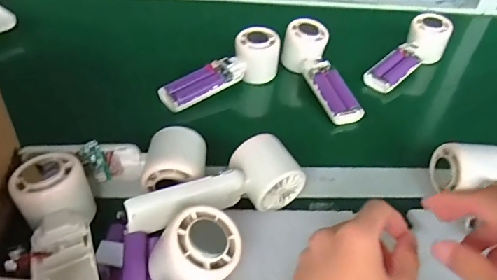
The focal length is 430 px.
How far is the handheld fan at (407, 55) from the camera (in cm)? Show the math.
Endpoints: (446, 17), (379, 92)
Physical size ≈ 14.7 cm
Size in pixels = √((446 - 379)² + (92 - 17)²) = 101 px
Depth = focal length × physical size / size in pixels = 430 × 14.7 / 101 = 62.6 cm
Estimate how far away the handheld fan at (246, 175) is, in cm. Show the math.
Endpoints: (128, 232), (289, 152)
Physical size ≈ 16.1 cm
Size in pixels = √((289 - 128)² + (232 - 152)²) = 180 px
Depth = focal length × physical size / size in pixels = 430 × 16.1 / 180 = 38.5 cm
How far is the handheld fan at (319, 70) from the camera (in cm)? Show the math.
Endpoints: (293, 20), (340, 125)
Physical size ≈ 15.3 cm
Size in pixels = √((340 - 293)² + (125 - 20)²) = 115 px
Depth = focal length × physical size / size in pixels = 430 × 15.3 / 115 = 57.2 cm
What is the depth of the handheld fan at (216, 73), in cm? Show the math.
Endpoints: (170, 110), (278, 35)
Physical size ≈ 16.5 cm
Size in pixels = √((278 - 170)² + (110 - 35)²) = 131 px
Depth = focal length × physical size / size in pixels = 430 × 16.5 / 131 = 54.2 cm
